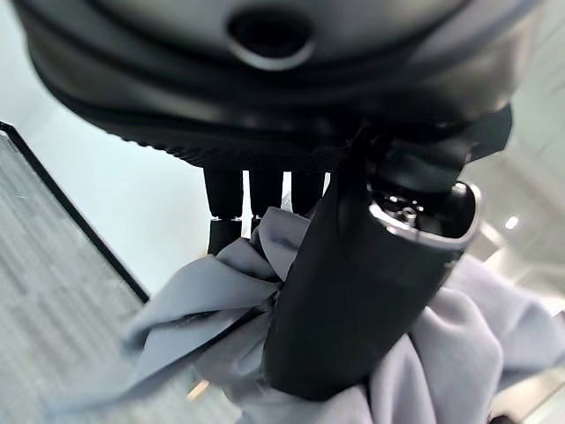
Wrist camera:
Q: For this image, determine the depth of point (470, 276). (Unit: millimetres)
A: ~101 mm
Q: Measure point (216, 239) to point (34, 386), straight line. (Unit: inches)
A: ~34.1 in
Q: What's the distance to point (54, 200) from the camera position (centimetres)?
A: ~117.6 cm
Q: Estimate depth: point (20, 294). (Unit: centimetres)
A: ~77.6 cm
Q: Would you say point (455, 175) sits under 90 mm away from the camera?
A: yes
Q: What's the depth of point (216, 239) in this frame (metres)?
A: ~0.142 m
